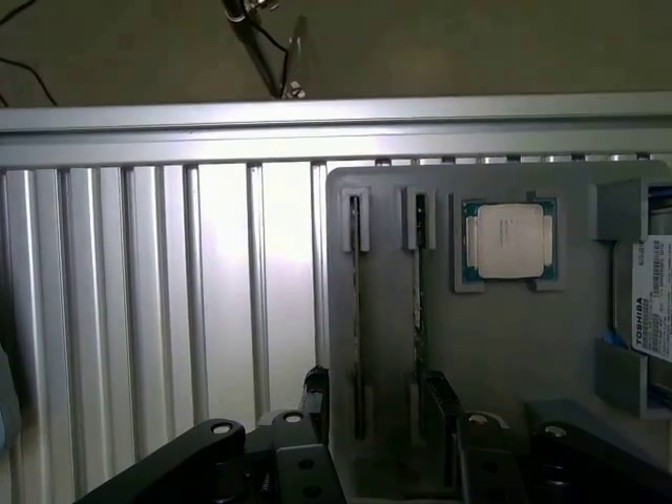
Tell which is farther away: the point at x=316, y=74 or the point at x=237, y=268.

The more distant is the point at x=316, y=74.

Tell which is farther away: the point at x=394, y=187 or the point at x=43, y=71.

The more distant is the point at x=43, y=71.

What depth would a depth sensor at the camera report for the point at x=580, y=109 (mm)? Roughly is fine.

Depth: 249 millimetres.

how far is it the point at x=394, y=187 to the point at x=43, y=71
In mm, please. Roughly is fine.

It comes to 1257 millimetres.

